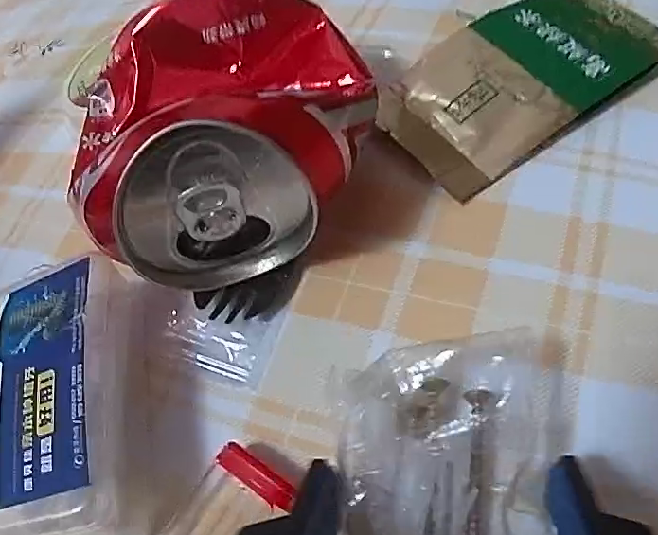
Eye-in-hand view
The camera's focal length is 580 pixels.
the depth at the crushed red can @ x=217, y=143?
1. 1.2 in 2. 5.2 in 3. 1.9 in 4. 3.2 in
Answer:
2
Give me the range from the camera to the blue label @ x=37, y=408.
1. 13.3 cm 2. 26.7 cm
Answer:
1
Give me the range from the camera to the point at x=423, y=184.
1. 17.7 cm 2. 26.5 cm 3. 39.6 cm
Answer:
1
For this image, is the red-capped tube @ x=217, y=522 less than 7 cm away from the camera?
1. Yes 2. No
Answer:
2
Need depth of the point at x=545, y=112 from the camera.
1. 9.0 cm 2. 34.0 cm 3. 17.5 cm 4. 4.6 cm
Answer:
3
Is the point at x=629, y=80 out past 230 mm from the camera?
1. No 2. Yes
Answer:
1
